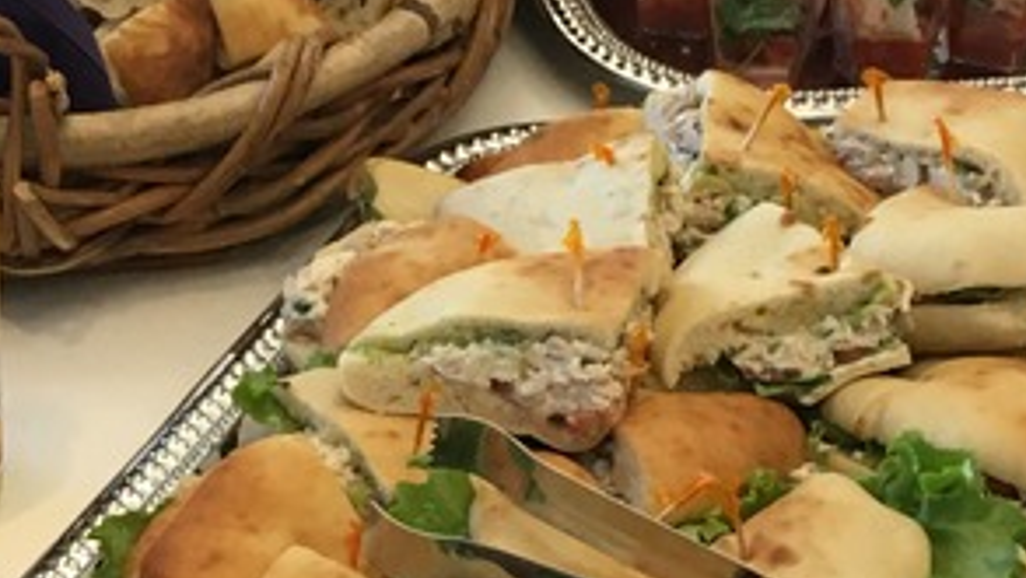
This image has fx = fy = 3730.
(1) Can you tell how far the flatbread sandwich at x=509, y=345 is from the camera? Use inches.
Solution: About 42.2 inches.
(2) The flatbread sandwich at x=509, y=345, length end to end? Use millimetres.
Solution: About 88 millimetres.
